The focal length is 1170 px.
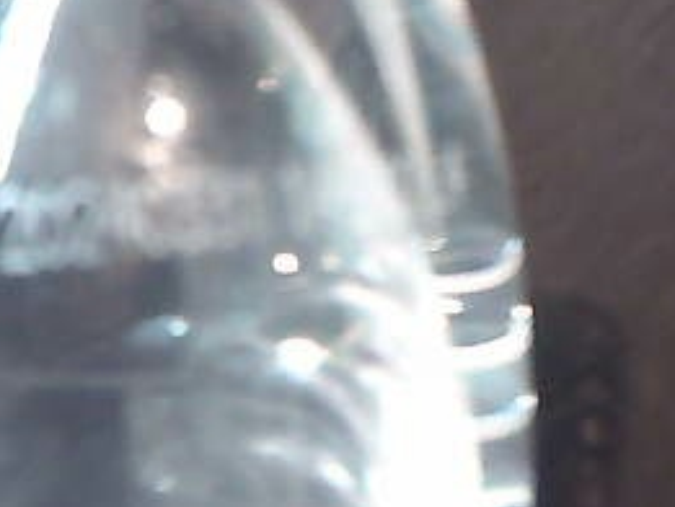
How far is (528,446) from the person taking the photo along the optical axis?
0.121m

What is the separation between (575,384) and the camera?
121mm

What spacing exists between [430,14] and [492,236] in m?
0.022

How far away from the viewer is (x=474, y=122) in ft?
0.367

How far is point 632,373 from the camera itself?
12.2 centimetres

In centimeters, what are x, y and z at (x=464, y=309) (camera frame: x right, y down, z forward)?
(1.2, 0.5, 11.5)

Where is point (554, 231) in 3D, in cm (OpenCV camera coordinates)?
(2.1, -0.2, 11.6)

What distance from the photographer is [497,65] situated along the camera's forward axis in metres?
0.111

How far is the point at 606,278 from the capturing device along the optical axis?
0.118 meters

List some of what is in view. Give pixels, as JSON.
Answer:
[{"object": "bottle", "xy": [68, 298]}]

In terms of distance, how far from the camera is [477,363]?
0.381 ft

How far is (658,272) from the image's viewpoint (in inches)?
4.67
